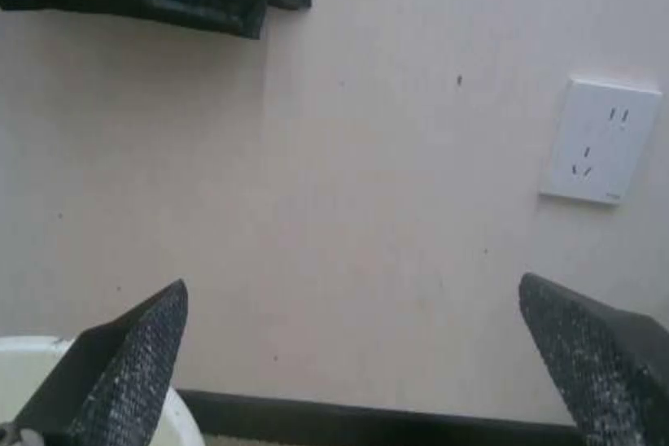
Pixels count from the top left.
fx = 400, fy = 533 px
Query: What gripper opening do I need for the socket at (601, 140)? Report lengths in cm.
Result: ~9.2cm
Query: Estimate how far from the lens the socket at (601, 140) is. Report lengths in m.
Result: ~0.383m
